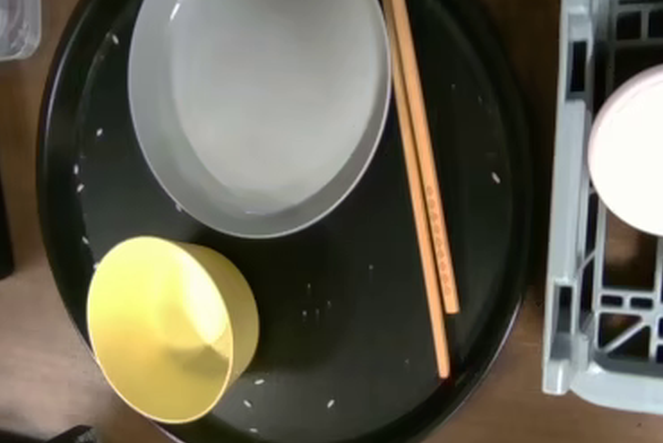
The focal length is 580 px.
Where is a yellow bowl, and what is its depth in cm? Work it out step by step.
Pixel: (174, 321)
Edge pixels: (88, 330), (257, 330)
Apparent span = 257 - 88 = 169 px
Actual span ~ 11.5 cm
Distance from the camera = focal length * actual span / apparent span = 580 * 11.5 / 169 = 39.5 cm
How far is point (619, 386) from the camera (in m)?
0.28
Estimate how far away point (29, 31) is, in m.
0.44
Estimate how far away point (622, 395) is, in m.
0.28
